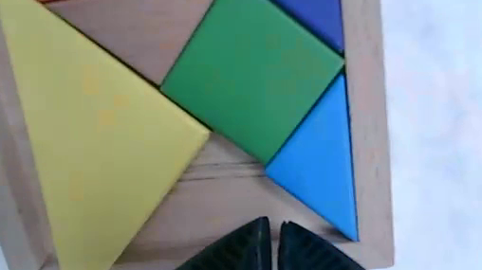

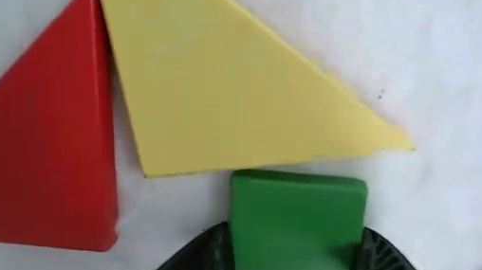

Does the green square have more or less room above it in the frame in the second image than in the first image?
more
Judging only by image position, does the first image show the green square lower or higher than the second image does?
higher
